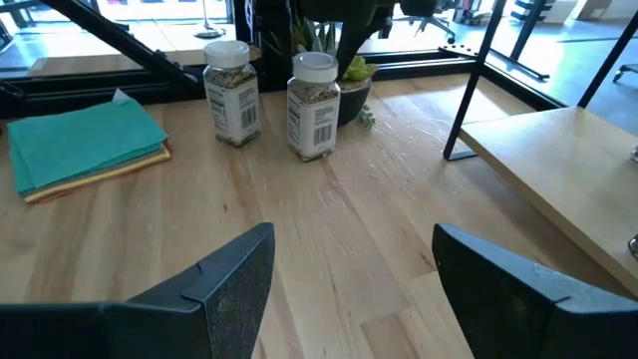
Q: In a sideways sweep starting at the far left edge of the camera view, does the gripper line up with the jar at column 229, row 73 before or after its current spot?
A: before
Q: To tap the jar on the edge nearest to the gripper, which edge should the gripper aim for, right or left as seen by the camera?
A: right
